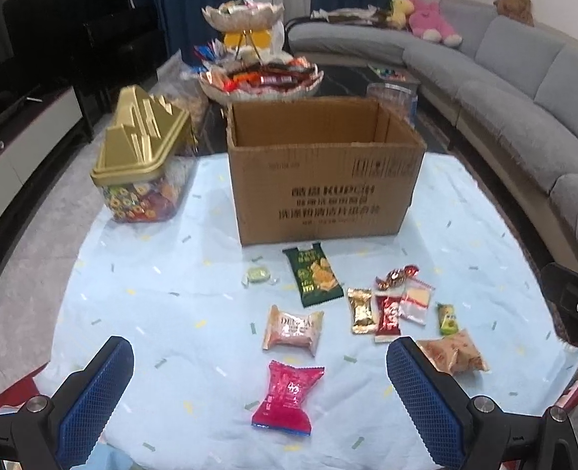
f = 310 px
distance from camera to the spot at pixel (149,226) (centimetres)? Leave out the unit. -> 44.6
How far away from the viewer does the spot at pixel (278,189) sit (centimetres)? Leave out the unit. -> 35.4
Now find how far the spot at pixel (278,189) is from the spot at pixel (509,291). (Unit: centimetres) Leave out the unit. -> 36.4
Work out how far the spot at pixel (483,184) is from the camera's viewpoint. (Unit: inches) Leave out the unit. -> 49.7
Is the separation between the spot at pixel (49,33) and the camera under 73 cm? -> Nope
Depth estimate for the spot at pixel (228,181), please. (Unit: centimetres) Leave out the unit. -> 52.4
